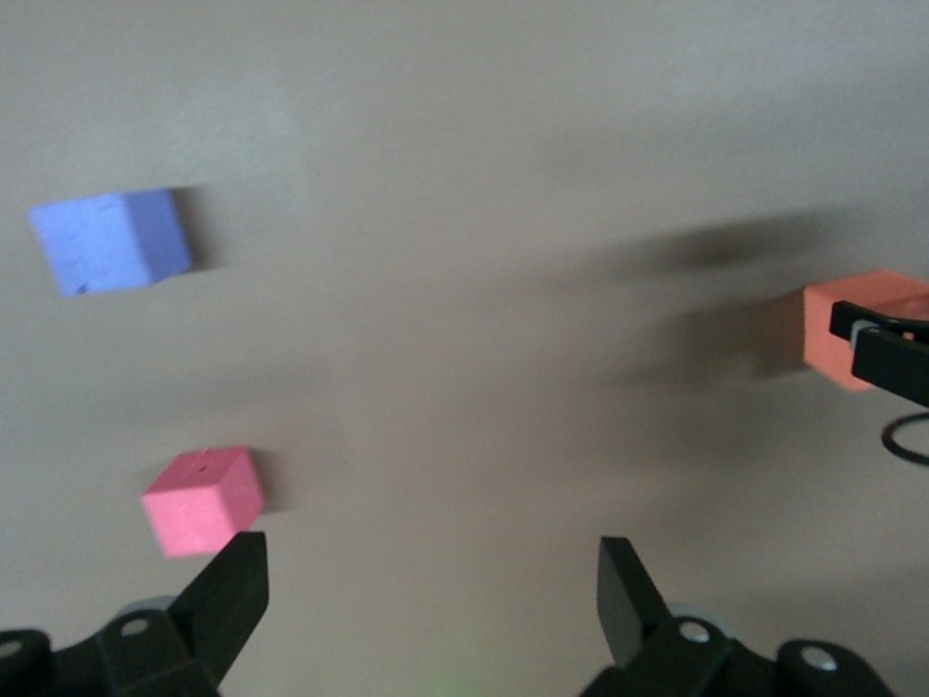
Query: If I drag the orange block at (881, 291) straight toward the purple-blue block at (105, 243), which way does it move in the image, right or left?
a) right
b) left
Result: b
Query: If the robot grabbed the orange block at (881, 291) when it meant to grab the red-pink block at (205, 500), did it err to the left or right?
a) left
b) right
Result: b
